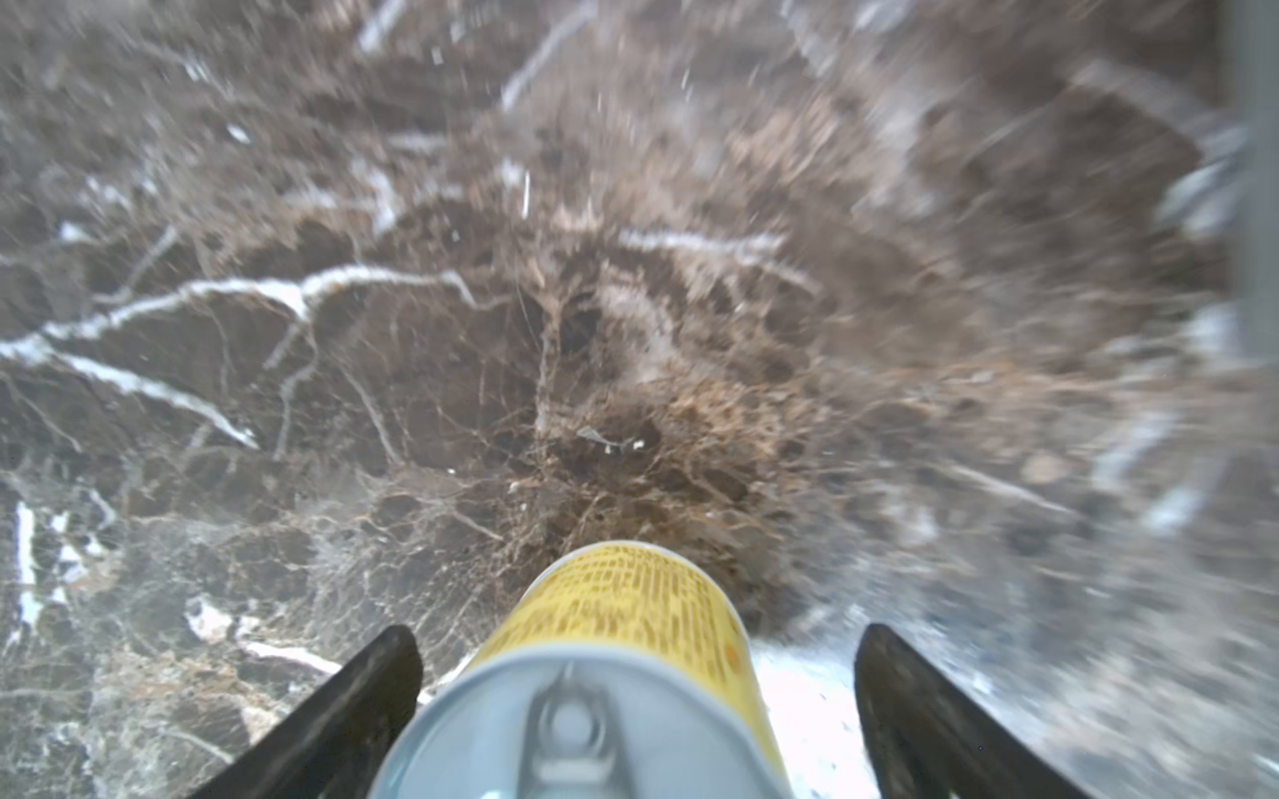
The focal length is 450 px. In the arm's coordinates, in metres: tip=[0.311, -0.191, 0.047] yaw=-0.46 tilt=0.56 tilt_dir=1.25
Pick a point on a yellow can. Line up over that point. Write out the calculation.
Yellow can: at (659, 670)
Spot straight below the gripper: (630, 657)
Gap right in the picture ~ 0.007 m
Gap up in the picture ~ 0.009 m, ignoring height (the point only appears below the landing spot because of the viewpoint)
Picture right, in the arm's axes = (cos(yaw), sin(yaw)) = (cos(-0.46), sin(-0.46)) = (0.896, -0.444)
Picture up, in the arm's axes = (-sin(yaw), cos(yaw)) = (0.444, 0.896)
Move = gap right * picture right + gap up * picture up = 0.007 * (0.896, -0.444) + 0.009 * (0.444, 0.896) = (0.010, 0.005) m
Target = tip + move = (0.311, -0.191) + (0.010, 0.005) = (0.321, -0.186) m
Length of the move = sqrt(0.010**2 + 0.005**2) = 0.011 m
Lined up to begin with (within 0.02 m)? 0.011 < 0.02, so yes
